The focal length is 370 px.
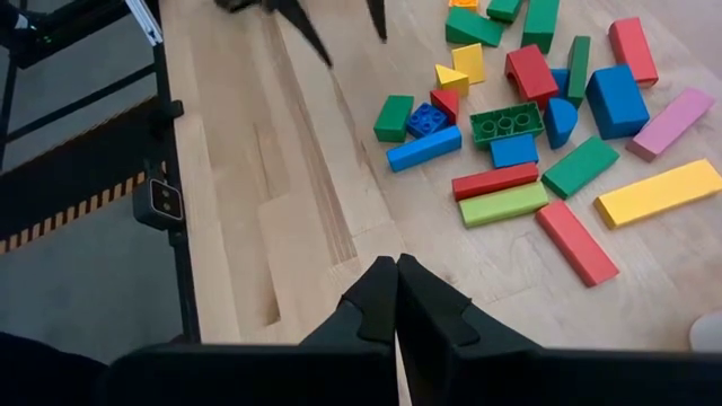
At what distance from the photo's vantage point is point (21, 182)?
1.962 m

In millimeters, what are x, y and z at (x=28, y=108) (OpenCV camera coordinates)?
(-2052, -589, 2215)

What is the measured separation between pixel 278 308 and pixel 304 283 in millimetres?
36

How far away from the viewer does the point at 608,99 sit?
32.6 cm

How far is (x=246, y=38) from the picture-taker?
527mm

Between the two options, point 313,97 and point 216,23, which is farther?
point 216,23

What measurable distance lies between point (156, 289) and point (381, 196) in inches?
56.85

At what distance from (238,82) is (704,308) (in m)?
0.546

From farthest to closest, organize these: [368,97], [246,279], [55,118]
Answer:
[55,118], [368,97], [246,279]

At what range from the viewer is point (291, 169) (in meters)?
0.423

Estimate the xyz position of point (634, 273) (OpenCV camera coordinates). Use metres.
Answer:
(0.224, 0.057, 0.298)

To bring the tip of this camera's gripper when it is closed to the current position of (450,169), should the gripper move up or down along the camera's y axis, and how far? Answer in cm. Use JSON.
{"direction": "up", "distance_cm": 5.4}

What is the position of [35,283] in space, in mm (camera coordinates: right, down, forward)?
(-1515, 366, 1668)

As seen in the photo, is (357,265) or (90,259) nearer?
(357,265)

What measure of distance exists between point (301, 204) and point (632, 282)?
31.4cm

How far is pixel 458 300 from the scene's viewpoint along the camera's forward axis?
0.075 metres

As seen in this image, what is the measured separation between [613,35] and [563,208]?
0.202 m

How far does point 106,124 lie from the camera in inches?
76.93

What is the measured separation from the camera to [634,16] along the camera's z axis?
382mm

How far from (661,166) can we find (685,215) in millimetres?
48

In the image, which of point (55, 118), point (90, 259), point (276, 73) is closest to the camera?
point (276, 73)

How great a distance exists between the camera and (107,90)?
2.069 meters

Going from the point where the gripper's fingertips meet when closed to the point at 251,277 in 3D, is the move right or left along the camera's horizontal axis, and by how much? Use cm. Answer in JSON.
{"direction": "left", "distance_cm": 13.0}

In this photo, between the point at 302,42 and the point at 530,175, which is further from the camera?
the point at 302,42

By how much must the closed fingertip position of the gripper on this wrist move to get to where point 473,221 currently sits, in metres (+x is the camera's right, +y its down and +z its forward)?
(0.091, -0.003, 0.226)

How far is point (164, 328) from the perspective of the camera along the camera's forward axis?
1.404 meters

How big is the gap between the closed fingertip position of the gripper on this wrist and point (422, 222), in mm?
256
